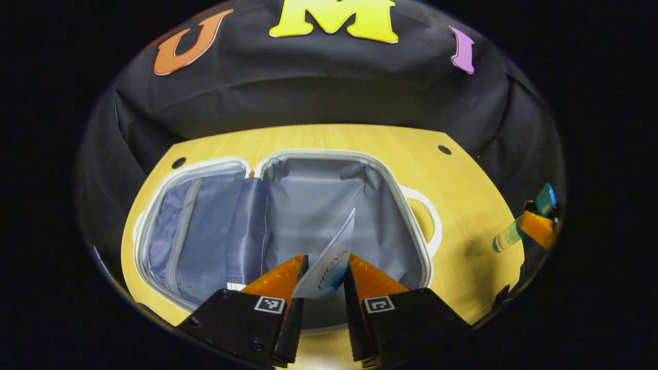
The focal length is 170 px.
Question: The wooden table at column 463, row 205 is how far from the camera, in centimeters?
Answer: Roughly 29.3 centimeters

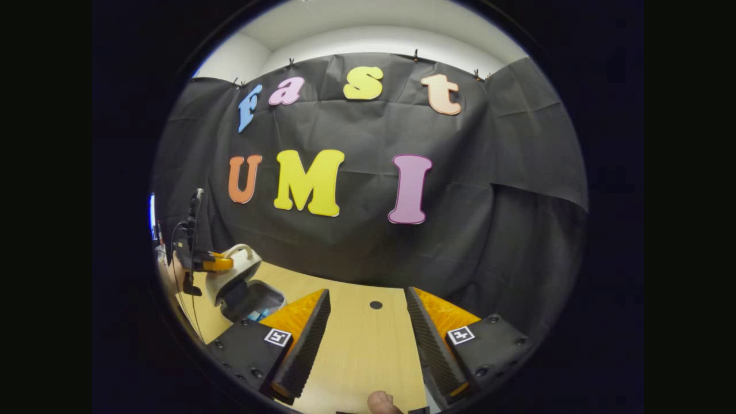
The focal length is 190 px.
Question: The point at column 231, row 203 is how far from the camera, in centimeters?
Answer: Roughly 87.7 centimeters

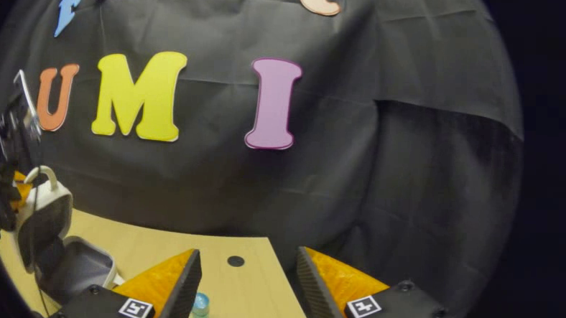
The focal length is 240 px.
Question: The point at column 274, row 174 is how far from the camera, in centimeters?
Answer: Roughly 78.8 centimeters

